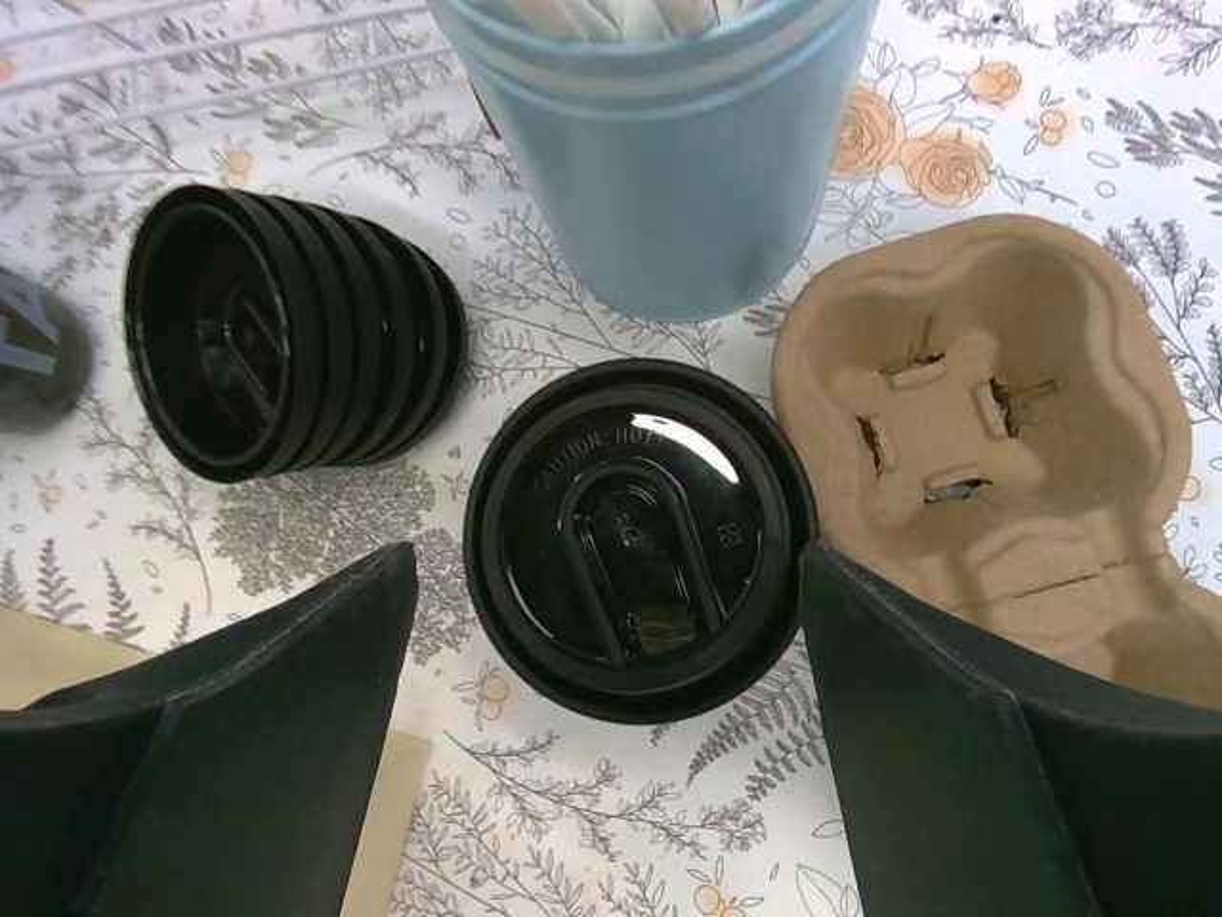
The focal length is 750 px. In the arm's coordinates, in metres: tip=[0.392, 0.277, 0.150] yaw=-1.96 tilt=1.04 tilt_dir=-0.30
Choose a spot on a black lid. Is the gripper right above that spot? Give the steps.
Black lid: at (642, 524)
Spot straight below the gripper: (624, 567)
Error right in the image ≈ 0.005 m
Error up in the image ≈ 0.010 m
Image right, in the arm's axes = (cos(yaw), sin(yaw)) = (cos(-1.96), sin(-1.96)) = (-0.379, -0.925)
Image up, in the arm's axes = (-sin(yaw), cos(yaw)) = (0.925, -0.379)
Move = error right × image right + error up × image up = 0.005 × (-0.379, -0.925) + 0.010 × (0.925, -0.379) = (0.007, -0.008) m
New position = tip + move = (0.392, 0.277) + (0.007, -0.008) = (0.399, 0.269) m
Length of the move = √(0.007² + (-0.008)²) = 0.011 m
Lined up (within 0.02 m)? 0.011 < 0.02, so yes
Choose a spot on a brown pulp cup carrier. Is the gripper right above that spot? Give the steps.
Brown pulp cup carrier: at (978, 400)
Spot straight below the gripper: (624, 567)
Error right in the image ≈ 0.108 m
Error up in the image ≈ 0.057 m
Image right, in the arm's axes = (cos(yaw), sin(yaw)) = (cos(-1.96), sin(-1.96)) = (-0.379, -0.925)
Image up, in the arm's axes = (-sin(yaw), cos(yaw)) = (0.925, -0.379)
Move = error right × image right + error up × image up = 0.108 × (-0.379, -0.925) + 0.057 × (0.925, -0.379) = (0.012, -0.122) m
New position = tip + move = (0.392, 0.277) + (0.012, -0.122) = (0.404, 0.155) m
Length of the move = √(0.012² + (-0.122)²) = 0.123 m
Lined up (within 0.02 m)? 0.123 ≥ 0.02, so no
